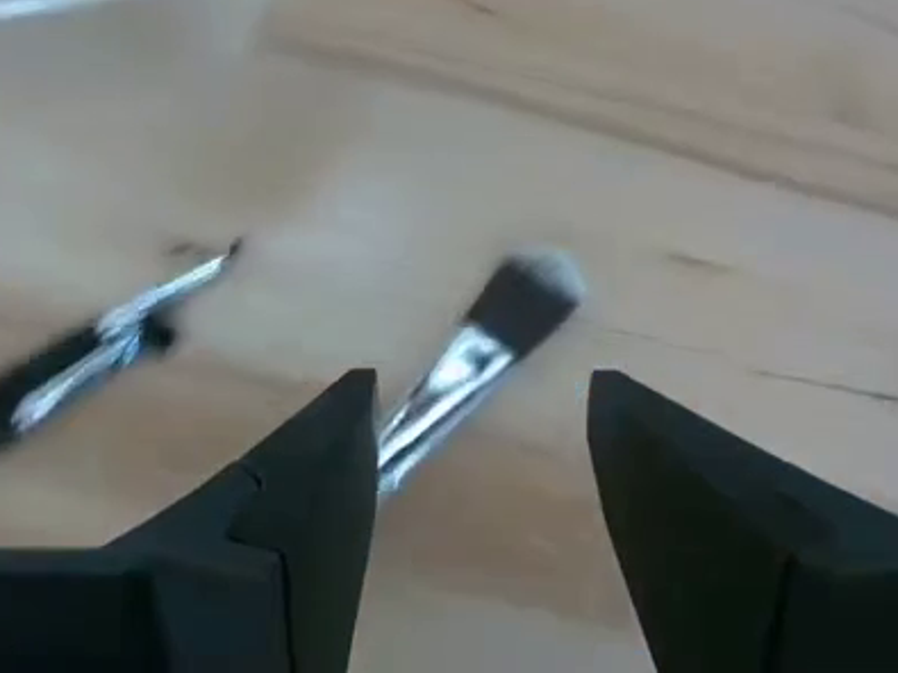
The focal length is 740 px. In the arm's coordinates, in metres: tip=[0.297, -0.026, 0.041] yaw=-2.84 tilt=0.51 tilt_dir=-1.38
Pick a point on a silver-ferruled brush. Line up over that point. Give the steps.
Silver-ferruled brush: at (480, 351)
Going straight down, the gripper lands at: (443, 386)
Error right in the image ≈ 0.009 m
Error up in the image ≈ 0.008 m
Image right, in the arm's axes = (cos(yaw), sin(yaw)) = (cos(-2.84), sin(-2.84)) = (-0.955, -0.297)
Image up, in the arm's axes = (-sin(yaw), cos(yaw)) = (0.297, -0.955)
Move = error right × image right + error up × image up = 0.009 × (-0.955, -0.297) + 0.008 × (0.297, -0.955) = (-0.006, -0.010) m
New position = tip + move = (0.297, -0.026) + (-0.006, -0.010) = (0.291, -0.036) m
Distance to move = √((-0.006)² + (-0.010)²) = 0.012 m
Lined up to begin with (within 0.02 m)? 0.012 < 0.02, so yes
